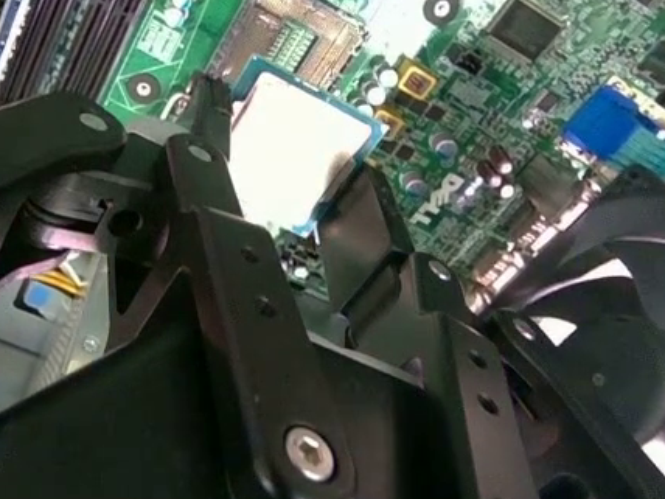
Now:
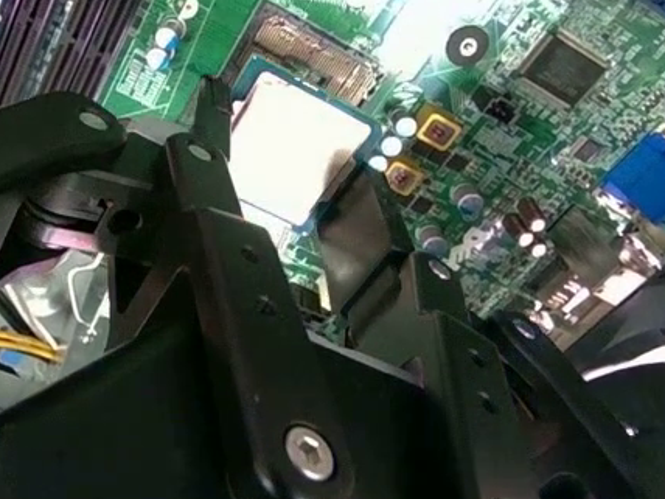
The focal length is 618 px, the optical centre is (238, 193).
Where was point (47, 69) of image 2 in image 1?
[78, 28]
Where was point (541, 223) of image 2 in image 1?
[508, 166]
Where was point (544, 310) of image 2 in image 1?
[516, 250]
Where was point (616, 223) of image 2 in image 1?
[577, 169]
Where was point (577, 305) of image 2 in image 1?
[543, 243]
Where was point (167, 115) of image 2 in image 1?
[180, 71]
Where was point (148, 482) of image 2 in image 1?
on the gripper
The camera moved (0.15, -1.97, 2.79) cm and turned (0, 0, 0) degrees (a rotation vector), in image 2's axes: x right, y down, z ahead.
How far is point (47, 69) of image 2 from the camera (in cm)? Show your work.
Same point in image 1: (78, 28)
Lens distortion: small
Without the rotation = (78, 28) rotated by (0, 0, 0) degrees = (78, 28)
Shift in y = 28 - 69 = -41 px
Pixels from centre = 28 - 193 = -165 px
Depth = (focal length * move down - pixels from centre * move ahead) / shift = (618 * (-1.97) - (-165) * 2.79) / (-41) = (-1217.46 - (-460.35)) / (-41) = -757.11 / (-41) = 18.5 cm
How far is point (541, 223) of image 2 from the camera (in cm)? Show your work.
Same point in image 1: (508, 166)
Lens distortion: small
Without the rotation = (508, 166) rotated by (0, 0, 0) degrees = (508, 166)
Shift in y = 166 - 223 = -57 px
Pixels from centre = 166 - 193 = -27 px
Depth = (focal length * move down - pixels from centre * move ahead) / shift = (618 * (-1.97) - (-27) * 2.79) / (-57) = (-1217.46 - (-75.33)) / (-57) = -1142.13 / (-57) = 20.0 cm
